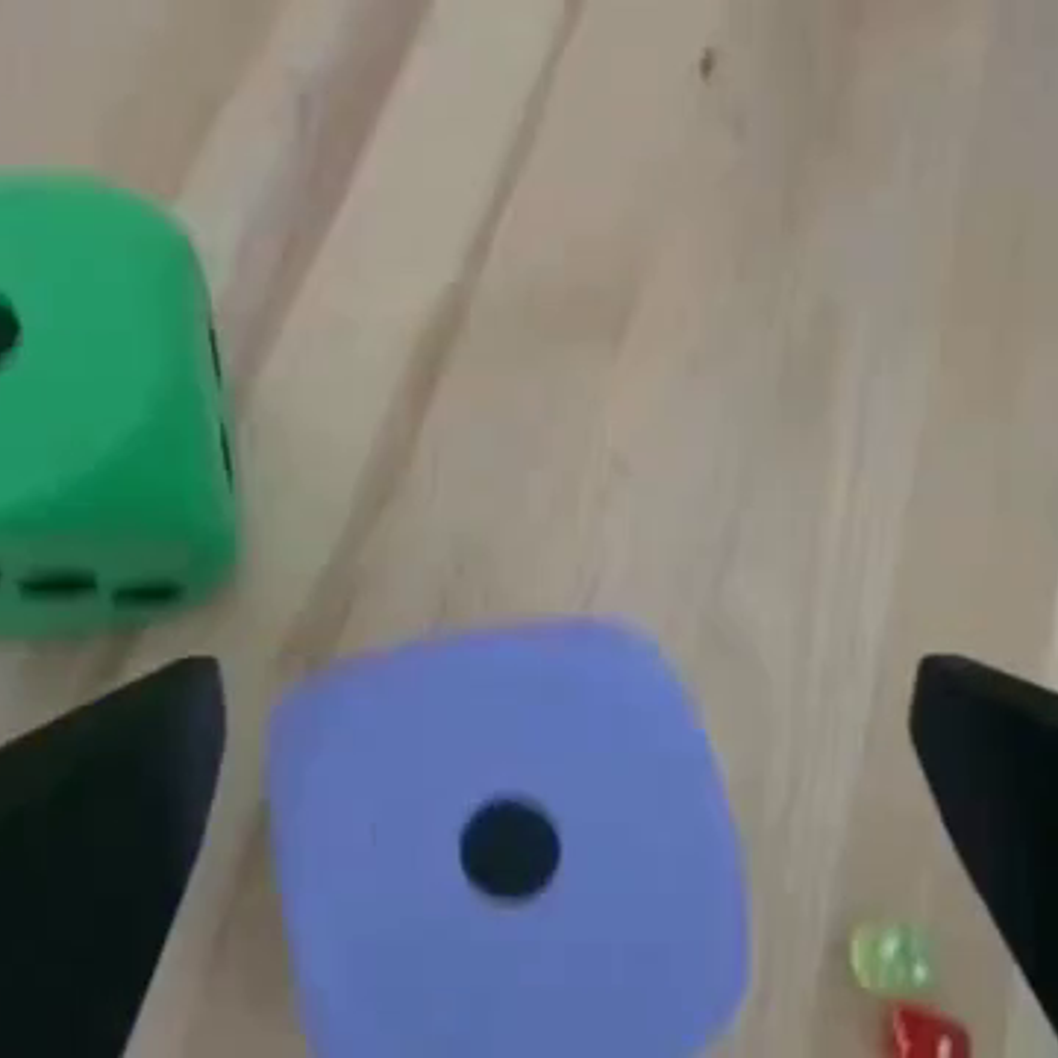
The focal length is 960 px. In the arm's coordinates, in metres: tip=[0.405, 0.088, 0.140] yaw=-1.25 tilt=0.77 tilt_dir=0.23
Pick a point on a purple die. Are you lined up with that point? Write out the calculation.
Purple die: pixel (515, 839)
Going straight down, the gripper lands at: (510, 776)
Error right in the image ≈ 0.001 m
Error up in the image ≈ -0.010 m
Image right, in the arm's axes = (cos(yaw), sin(yaw)) = (cos(-1.25), sin(-1.25)) = (0.315, -0.949)
Image up, in the arm's axes = (-sin(yaw), cos(yaw)) = (0.949, 0.315)
Move = error right × image right + error up × image up = 0.001 × (0.315, -0.949) + (-0.010) × (0.949, 0.315) = (-0.009, -0.004) m
New position = tip + move = (0.405, 0.088) + (-0.009, -0.004) = (0.396, 0.084) m
Distance to move = √((-0.009)² + (-0.004)²) = 0.010 m
Lined up (within 0.02 m)? 0.010 < 0.02, so yes
